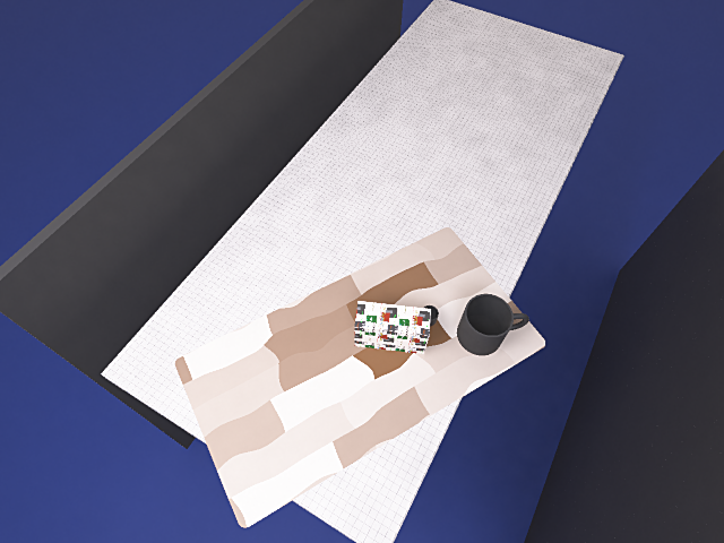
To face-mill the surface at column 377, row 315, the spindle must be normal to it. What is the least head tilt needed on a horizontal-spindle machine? 90°.
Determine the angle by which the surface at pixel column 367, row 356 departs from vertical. 90°.
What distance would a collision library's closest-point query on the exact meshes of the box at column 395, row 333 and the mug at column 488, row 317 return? 0.056 m.
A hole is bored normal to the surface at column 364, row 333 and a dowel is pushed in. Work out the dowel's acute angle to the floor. 1°.
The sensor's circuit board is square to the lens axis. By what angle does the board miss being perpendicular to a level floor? 58°.
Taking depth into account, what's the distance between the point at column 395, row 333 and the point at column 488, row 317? 0.199 m.
